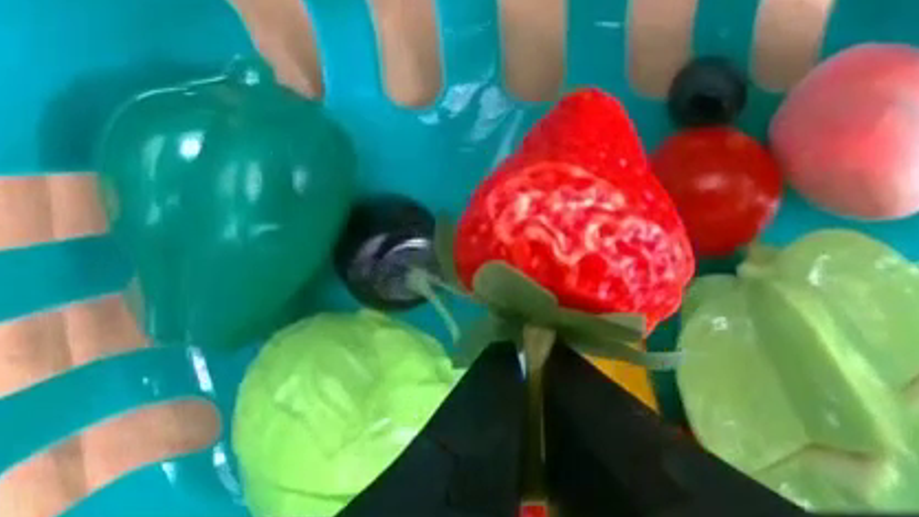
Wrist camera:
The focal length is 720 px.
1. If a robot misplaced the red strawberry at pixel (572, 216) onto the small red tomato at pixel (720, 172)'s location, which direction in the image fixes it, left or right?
left
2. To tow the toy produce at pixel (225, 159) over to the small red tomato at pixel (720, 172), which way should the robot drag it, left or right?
right
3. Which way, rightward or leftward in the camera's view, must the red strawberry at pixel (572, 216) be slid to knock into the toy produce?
leftward
